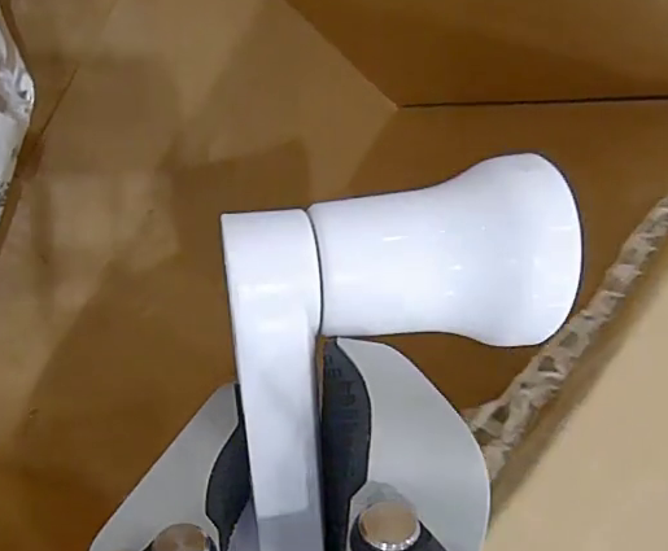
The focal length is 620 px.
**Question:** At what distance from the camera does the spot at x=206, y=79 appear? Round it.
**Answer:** 25cm

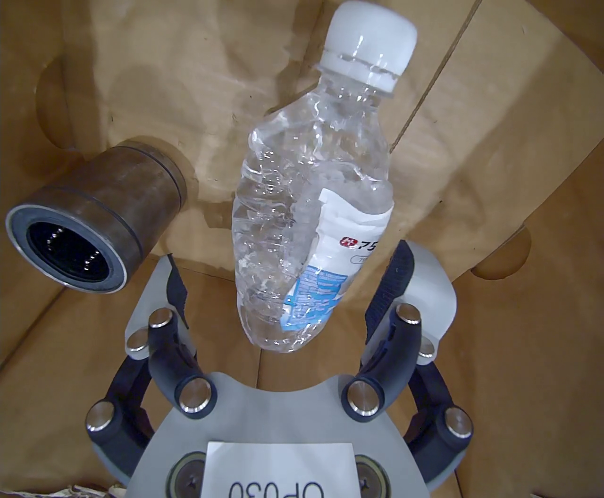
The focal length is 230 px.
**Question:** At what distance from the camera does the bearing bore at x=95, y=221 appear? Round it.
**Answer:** 8cm

